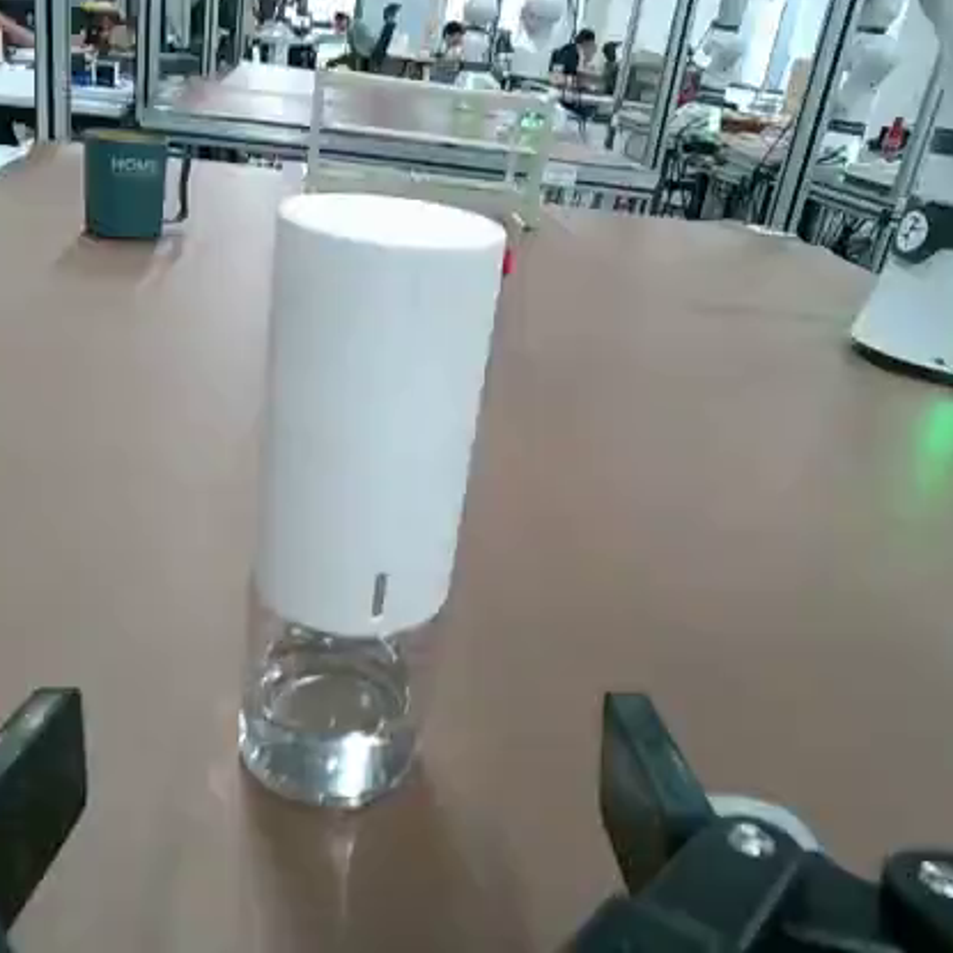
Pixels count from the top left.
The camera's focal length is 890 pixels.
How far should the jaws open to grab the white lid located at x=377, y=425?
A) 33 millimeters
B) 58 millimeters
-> B) 58 millimeters
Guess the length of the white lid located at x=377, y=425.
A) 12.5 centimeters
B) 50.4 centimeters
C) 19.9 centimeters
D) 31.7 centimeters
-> A) 12.5 centimeters
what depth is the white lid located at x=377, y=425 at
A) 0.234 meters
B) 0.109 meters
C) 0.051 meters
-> A) 0.234 meters
